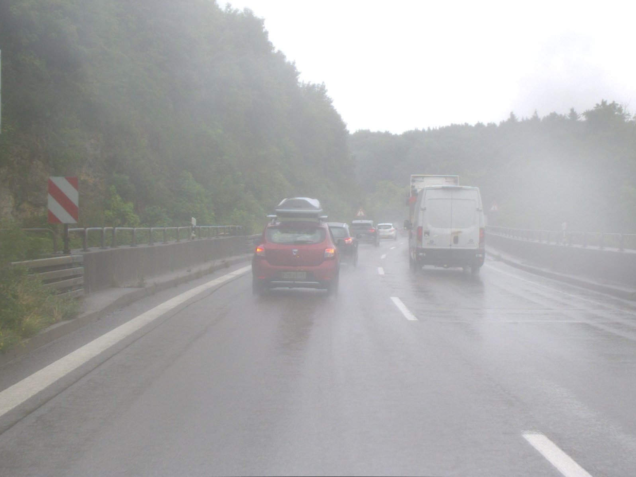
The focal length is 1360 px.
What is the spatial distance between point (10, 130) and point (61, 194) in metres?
4.47

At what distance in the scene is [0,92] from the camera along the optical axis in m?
17.6

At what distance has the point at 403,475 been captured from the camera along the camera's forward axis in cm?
825

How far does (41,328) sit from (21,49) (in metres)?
4.11

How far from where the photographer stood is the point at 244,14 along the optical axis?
17987 millimetres

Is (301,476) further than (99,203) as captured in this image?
No

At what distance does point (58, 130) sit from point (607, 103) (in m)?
8.00

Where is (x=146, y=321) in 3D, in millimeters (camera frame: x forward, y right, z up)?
(19795, -2499, -1199)

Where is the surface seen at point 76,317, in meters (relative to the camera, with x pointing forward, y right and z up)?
(17.97, -3.18, -1.03)

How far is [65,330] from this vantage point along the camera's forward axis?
58.6ft

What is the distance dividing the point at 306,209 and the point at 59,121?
8.82 m

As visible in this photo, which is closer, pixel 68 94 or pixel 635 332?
pixel 68 94

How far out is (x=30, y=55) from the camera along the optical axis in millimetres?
17684

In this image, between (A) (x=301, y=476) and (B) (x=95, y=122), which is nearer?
(A) (x=301, y=476)

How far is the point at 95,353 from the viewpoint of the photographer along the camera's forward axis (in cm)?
1784

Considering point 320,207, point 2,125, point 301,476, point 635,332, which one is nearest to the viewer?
point 301,476

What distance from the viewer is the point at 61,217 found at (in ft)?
72.4

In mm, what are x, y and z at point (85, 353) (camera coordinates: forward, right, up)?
(17812, -3039, -1499)

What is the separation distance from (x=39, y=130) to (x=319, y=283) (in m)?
9.20

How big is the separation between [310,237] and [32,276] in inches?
348

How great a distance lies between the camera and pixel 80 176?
72.3 ft

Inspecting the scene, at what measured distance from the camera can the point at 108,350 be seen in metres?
15.6

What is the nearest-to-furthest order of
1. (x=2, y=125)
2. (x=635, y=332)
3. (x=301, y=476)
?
(x=301, y=476), (x=2, y=125), (x=635, y=332)
